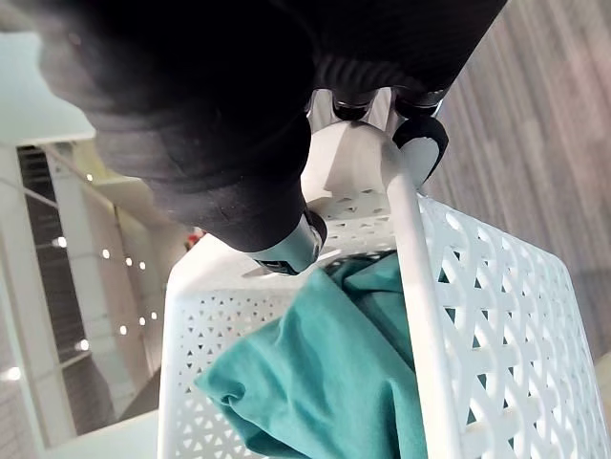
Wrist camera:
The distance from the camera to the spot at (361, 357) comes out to 14.4 cm.
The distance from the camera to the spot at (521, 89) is 63.6 cm.
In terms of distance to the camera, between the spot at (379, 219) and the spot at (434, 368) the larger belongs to the spot at (379, 219).
